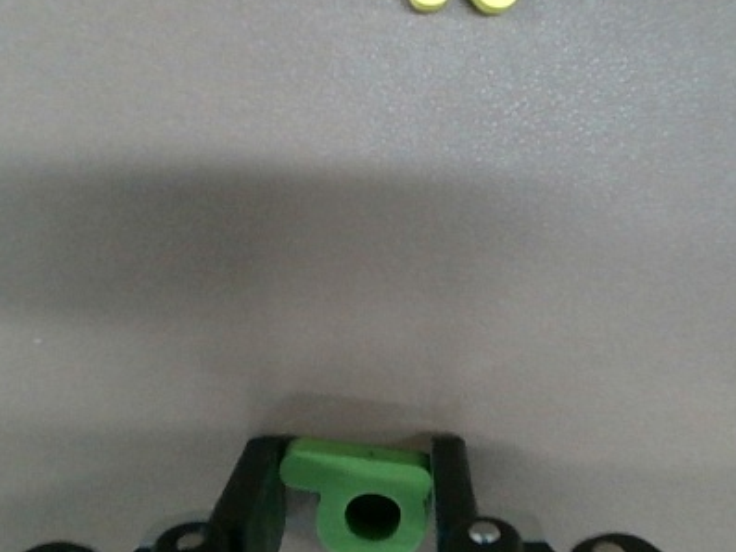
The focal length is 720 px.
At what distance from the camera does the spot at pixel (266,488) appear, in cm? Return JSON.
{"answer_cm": 14.5}
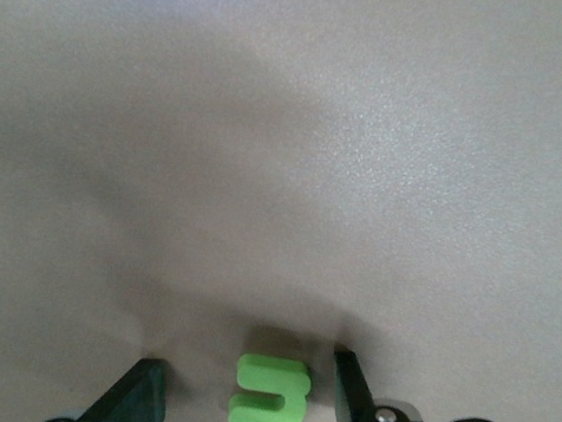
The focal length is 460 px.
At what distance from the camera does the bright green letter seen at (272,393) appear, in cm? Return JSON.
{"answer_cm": 15.2}
